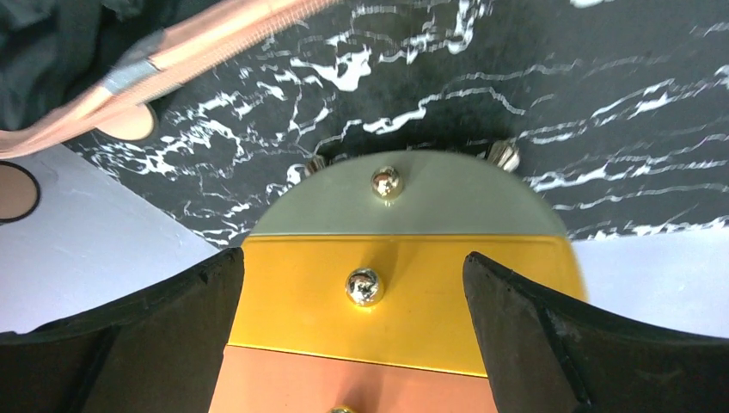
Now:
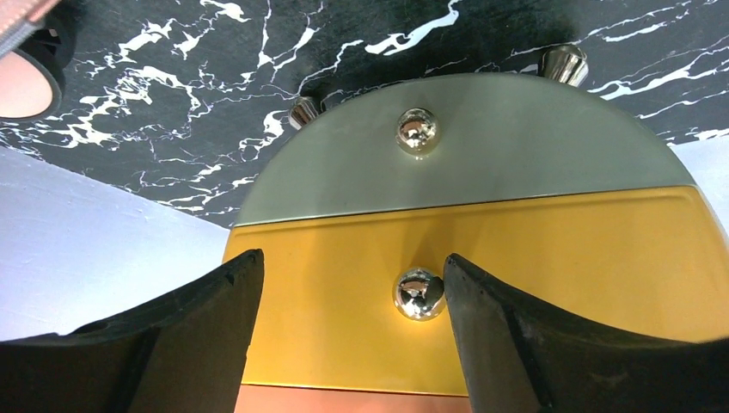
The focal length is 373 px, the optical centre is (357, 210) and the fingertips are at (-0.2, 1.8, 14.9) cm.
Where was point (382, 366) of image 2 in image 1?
[328, 338]
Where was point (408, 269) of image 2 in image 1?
[359, 268]
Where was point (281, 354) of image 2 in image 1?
[259, 326]
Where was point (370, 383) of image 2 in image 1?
[318, 349]
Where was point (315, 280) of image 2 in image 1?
[294, 276]
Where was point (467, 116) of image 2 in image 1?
[424, 178]
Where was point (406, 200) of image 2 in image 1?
[370, 228]
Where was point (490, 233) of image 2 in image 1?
[423, 255]
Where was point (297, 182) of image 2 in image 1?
[296, 209]
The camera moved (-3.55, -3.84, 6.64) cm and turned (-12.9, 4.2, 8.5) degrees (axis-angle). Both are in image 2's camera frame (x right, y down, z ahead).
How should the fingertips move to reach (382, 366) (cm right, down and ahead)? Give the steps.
Match in image 1: (328, 338)
Lens distortion: small
Corrected for the turn = (328, 338) rotated by (12.9, -4.2, -8.5) degrees = (315, 255)
Shift in y = 255 − 366 = -111 px
Pixels from centre = 255 − 210 = 45 px
Depth = (focal length × move down − pixels from centre × move ahead) ÷ shift = (373 × (-3.84) − 45 × 6.64) ÷ (-111) = (-1432.32 − 298.8) ÷ (-111) = -1731.12 ÷ (-111) = 15.6 cm
Right of the camera = (x − centre x) × depth ÷ focal length = (382 − 357) × 15.6 ÷ 373 = 1.0 cm
Down from the camera = (y − centre y) × depth ÷ focal length = (366 − 210) × 15.6 ÷ 373 = 6.5 cm
From the fingertips = (right, down, depth) − fingertips = (1.0, 6.5, 15.6) − (-0.2, 1.8, 14.9) = (1.2, 4.7, 0.7) cm
Between the fingers? no
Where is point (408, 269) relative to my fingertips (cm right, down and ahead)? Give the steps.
Match in image 1: (359, 268)
Lens distortion: small
Corrected for the turn = (359, 268) rotated by (12.9, -4.2, -8.5) degrees = (334, 185)
Shift in y = 185 − 269 = -84 px
Pixels from centre = 185 − 210 = -25 px
Depth = (focal length × move down − pixels from centre × move ahead) ÷ shift = (373 × (-3.84) − (-25) × 6.64) ÷ (-84) = (-1432.32 − (-166)) ÷ (-84) = -1266.32 ÷ (-84) = 15.1 cm
Right of the camera = (x − centre x) × depth ÷ focal length = (408 − 357) × 15.1 ÷ 373 = 2.1 cm
Down from the camera = (y − centre y) × depth ÷ focal length = (269 − 210) × 15.1 ÷ 373 = 2.4 cm
From the fingertips = (right, down, depth) − fingertips = (2.1, 2.4, 15.1) − (-0.2, 1.8, 14.9) = (2.3, 0.6, 0.2) cm
Between the fingers? maybe
